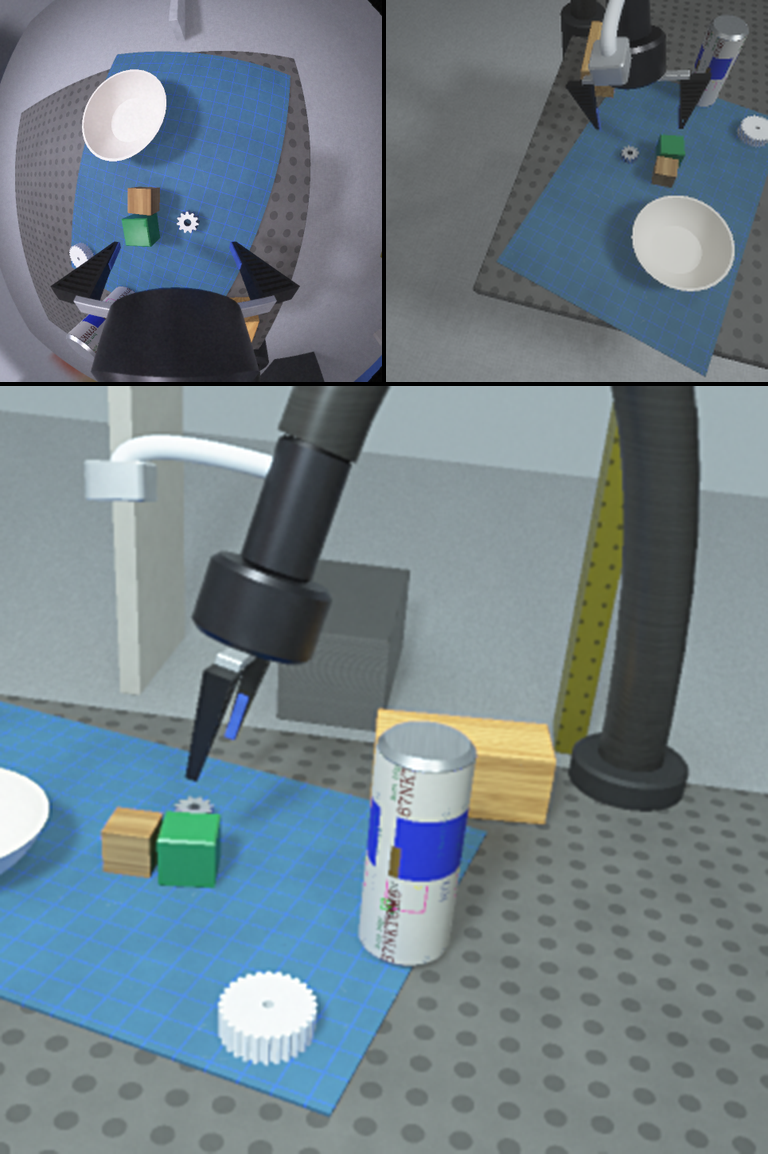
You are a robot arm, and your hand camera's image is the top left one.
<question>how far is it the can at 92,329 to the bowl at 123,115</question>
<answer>28.5 cm.</answer>
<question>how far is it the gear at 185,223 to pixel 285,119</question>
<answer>18.3 cm.</answer>
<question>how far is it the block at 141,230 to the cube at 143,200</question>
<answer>3.5 cm.</answer>
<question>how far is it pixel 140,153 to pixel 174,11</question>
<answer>113.8 cm.</answer>
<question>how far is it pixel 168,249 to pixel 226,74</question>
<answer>24.7 cm.</answer>
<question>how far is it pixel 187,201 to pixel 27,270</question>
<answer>278.0 cm.</answer>
